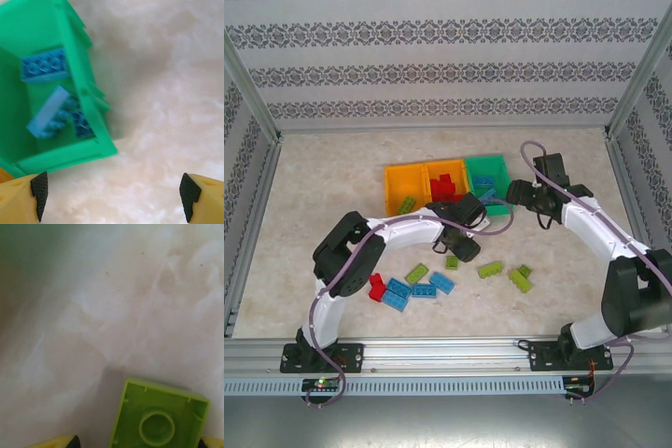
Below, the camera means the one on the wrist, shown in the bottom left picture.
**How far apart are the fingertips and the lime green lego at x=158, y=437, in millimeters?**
11 millimeters

